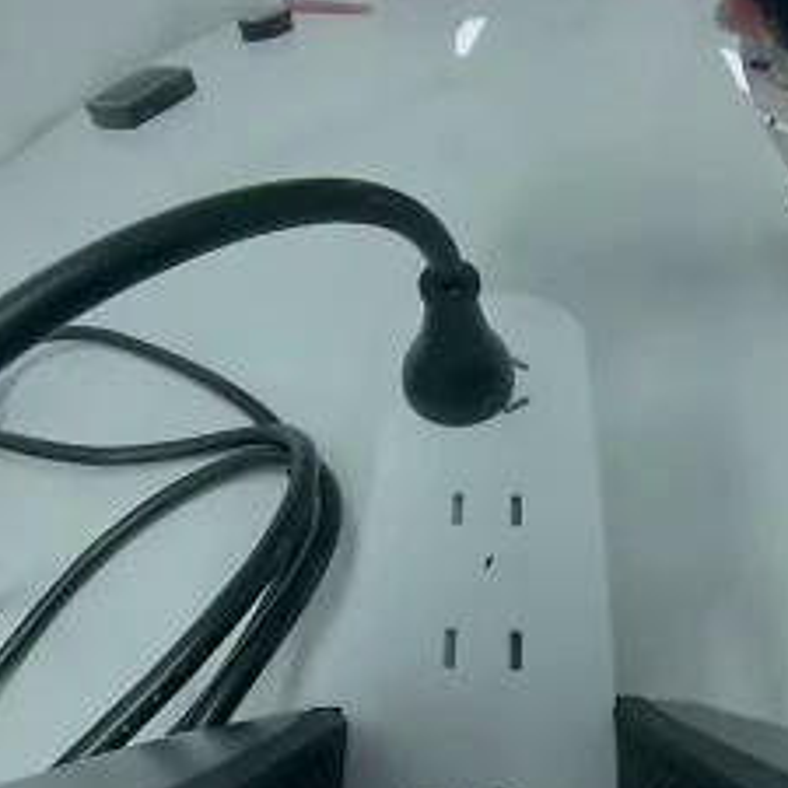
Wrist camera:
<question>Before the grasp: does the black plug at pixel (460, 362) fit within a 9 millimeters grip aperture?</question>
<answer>Nope.</answer>
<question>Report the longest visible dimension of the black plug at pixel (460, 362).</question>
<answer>38 millimeters.</answer>
